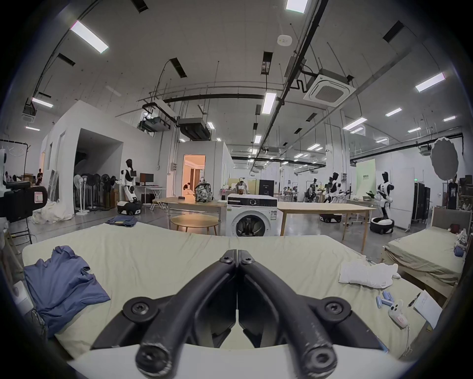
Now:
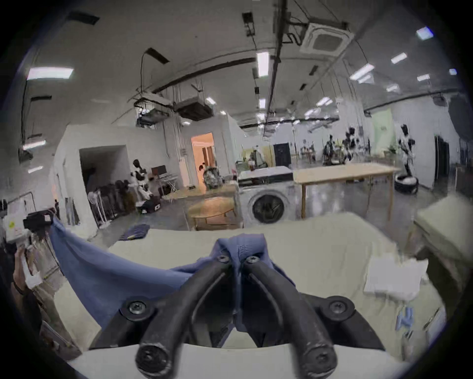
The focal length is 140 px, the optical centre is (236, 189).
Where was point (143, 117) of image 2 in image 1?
[146, 121]
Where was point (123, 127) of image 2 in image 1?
[126, 124]
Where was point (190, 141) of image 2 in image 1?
[183, 158]
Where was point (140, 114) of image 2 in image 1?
[144, 117]
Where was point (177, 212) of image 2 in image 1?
[157, 221]
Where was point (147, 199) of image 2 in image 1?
[130, 201]
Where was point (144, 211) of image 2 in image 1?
[124, 212]
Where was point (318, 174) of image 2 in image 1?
[300, 206]
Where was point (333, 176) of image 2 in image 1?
[314, 208]
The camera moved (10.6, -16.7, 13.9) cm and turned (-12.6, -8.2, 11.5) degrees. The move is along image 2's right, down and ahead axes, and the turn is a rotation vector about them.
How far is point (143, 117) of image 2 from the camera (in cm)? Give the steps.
In image 1: (146, 121)
Lens distortion: too large to triangulate
Depth by eye ≈ 447.2 cm
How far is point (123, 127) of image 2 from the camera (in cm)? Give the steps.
In image 1: (126, 124)
Lens distortion: too large to triangulate
Depth by eye ≈ 376.8 cm
